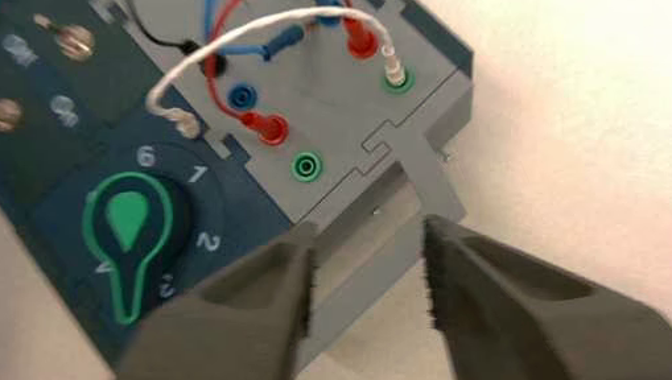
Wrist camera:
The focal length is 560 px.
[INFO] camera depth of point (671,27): 304 millimetres
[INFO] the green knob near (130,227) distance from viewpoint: 246 millimetres
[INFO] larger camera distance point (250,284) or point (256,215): Point (256,215)
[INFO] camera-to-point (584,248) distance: 306 millimetres
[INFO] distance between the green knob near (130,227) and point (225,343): 184 millimetres
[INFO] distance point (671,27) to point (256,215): 249 millimetres
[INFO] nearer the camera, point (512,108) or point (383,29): Point (383,29)
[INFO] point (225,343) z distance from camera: 77 millimetres
